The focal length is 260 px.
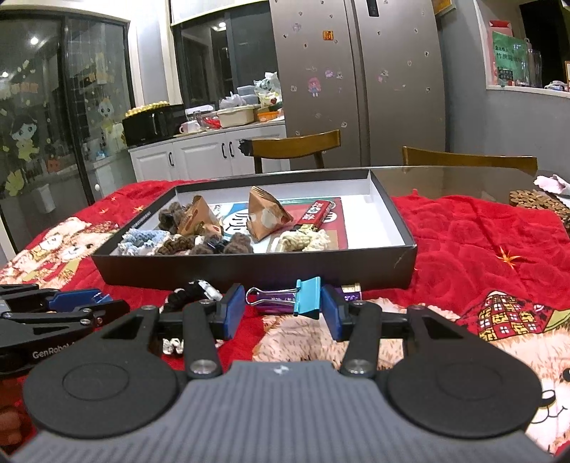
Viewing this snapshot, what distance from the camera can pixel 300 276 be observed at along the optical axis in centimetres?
20.6

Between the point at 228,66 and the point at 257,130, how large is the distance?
850 millimetres

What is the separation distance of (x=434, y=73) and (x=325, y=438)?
64.48 inches

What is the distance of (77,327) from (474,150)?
1551 mm

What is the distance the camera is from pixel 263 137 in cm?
179.5

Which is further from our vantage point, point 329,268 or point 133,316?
point 329,268

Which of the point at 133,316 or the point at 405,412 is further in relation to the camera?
the point at 133,316

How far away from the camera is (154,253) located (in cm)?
27.0

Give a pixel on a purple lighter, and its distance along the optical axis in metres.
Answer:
[351, 292], 0.194 metres

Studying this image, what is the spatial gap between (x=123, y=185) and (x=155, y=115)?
2.334 feet

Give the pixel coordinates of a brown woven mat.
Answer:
[534,203]

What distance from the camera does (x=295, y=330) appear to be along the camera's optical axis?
0.183 meters

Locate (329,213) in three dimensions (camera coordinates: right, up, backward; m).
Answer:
(0.060, 0.016, -0.336)

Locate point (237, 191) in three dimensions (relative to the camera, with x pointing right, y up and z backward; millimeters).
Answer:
(-71, 55, -416)

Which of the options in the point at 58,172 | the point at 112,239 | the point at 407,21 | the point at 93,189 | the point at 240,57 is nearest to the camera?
the point at 112,239

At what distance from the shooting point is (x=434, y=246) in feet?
0.807

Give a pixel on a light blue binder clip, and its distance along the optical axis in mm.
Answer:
(308,298), 144 mm

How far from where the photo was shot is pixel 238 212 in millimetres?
376

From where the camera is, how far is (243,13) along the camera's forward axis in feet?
5.740

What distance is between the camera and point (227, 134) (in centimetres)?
182.0
